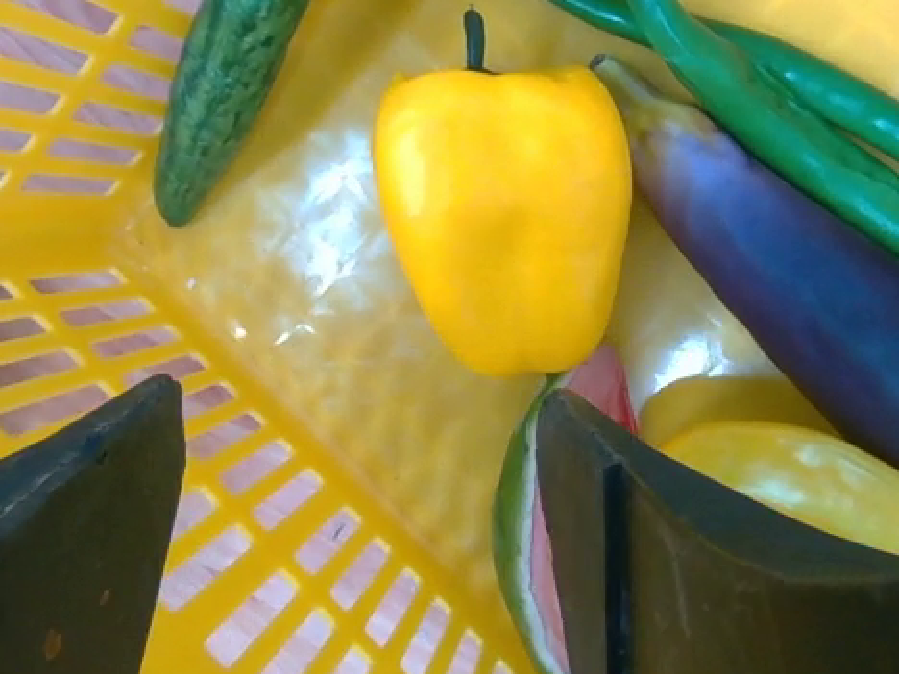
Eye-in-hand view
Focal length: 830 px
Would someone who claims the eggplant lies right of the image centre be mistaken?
no
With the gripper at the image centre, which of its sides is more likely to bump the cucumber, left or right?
left
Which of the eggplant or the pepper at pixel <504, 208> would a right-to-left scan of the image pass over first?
the eggplant
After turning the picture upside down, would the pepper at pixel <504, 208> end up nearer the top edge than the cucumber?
yes
